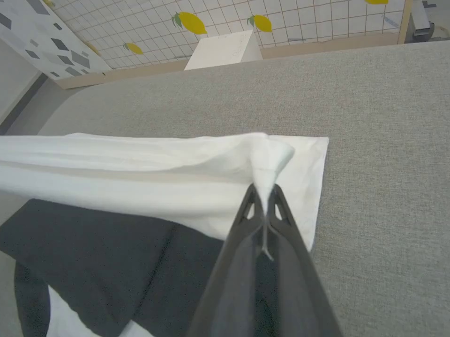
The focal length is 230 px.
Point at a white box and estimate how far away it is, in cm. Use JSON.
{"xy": [231, 48], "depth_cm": 78.2}
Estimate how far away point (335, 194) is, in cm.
19.1
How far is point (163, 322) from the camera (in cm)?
18.1
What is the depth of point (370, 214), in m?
0.17
